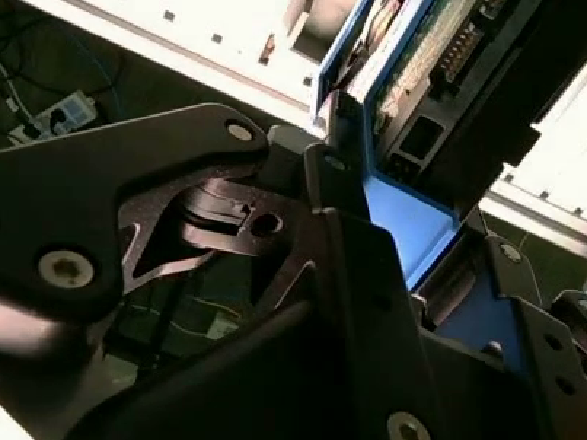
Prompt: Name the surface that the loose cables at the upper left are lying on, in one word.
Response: Floor

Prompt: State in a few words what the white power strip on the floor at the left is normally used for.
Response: Supplying electricity to several plugs

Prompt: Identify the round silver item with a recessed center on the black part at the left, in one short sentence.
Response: It is a metal screw.

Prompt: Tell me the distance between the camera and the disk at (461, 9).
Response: Roughly 0.121 meters

